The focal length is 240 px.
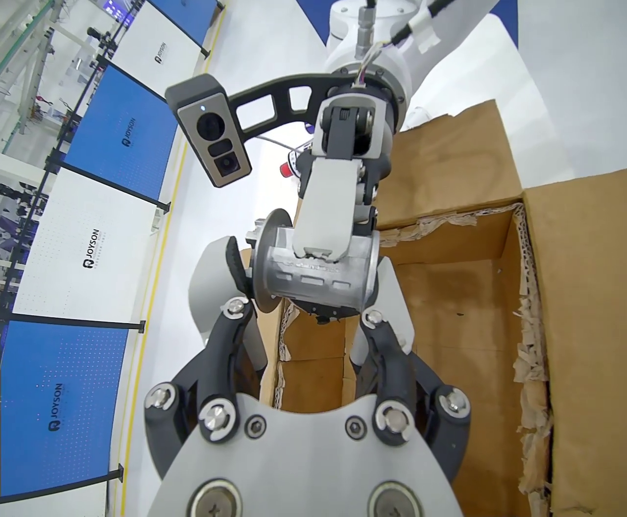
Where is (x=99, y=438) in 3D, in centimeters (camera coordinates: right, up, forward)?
(-190.5, -161.3, 198.6)

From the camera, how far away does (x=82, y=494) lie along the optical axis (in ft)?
5.79

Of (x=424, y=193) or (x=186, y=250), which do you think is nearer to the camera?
(x=424, y=193)

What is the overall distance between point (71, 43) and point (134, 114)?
5.03m

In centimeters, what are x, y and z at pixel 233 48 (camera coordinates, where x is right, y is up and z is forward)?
(-96.6, 293.6, 303.1)

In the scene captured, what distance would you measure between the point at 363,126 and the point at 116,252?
2972 mm

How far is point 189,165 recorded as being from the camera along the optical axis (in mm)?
2879

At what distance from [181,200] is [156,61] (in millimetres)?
1980

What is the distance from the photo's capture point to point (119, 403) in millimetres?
2226

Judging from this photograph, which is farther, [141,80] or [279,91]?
[141,80]

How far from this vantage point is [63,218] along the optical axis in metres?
2.02

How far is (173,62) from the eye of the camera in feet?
10.04

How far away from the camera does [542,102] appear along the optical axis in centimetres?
29.8

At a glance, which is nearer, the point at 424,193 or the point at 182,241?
the point at 424,193

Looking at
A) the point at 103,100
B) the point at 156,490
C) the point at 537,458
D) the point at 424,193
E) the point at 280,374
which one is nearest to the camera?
the point at 537,458

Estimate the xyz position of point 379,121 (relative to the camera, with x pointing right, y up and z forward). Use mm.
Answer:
(43, 83, 133)

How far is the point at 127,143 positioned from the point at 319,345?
3.37 meters

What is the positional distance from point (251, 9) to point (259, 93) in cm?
465.6

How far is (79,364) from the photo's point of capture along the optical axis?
1986mm

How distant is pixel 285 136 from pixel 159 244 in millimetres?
1977

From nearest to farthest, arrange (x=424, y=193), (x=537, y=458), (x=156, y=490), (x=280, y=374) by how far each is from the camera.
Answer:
(x=537, y=458) < (x=424, y=193) < (x=280, y=374) < (x=156, y=490)

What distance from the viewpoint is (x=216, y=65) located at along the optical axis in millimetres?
3232

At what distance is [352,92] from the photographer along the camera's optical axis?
0.15 metres
